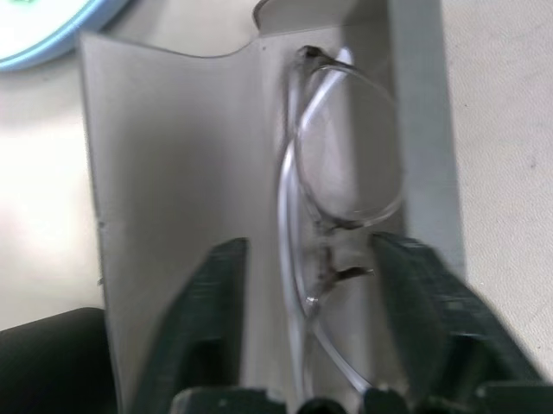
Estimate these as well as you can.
Input: Point (345, 125) is how far from the camera? Tell me briefly.
Output: About 5.3 inches.
Input: Need depth of point (512, 283) from the camera. Tell me briefly.
Output: About 4.6 inches.
Input: Quick one: depth of point (292, 199)? Tell me briefly.
Output: Somewhere near 5.6 inches.
Input: what depth is point (518, 316) at
Tell me briefly.
Output: 4.6 inches from the camera.
Input: Please tell me the depth of point (443, 266) as seen from the camera. Answer in a sentence.
Output: The camera is 3.1 inches from point (443, 266).
